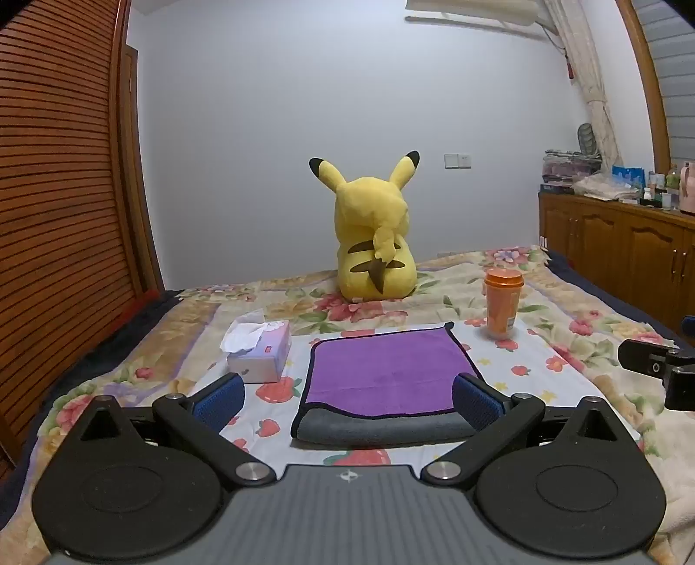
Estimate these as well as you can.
<question>Where along the depth axis is the towel at x=387, y=370, counting from the camera, in cm?</question>
<answer>around 56.2 centimetres</answer>
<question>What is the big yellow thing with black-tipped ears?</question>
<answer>It is a Pikachu plush toy, seen from behind.</answer>
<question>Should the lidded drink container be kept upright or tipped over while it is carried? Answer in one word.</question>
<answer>Upright</answer>
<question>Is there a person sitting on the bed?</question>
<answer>No, nobody is sitting on the bed.</answer>
<question>What depth would a depth sensor at the camera report for the orange cup at x=503, y=302, in cm?</question>
<answer>around 59.1 centimetres</answer>
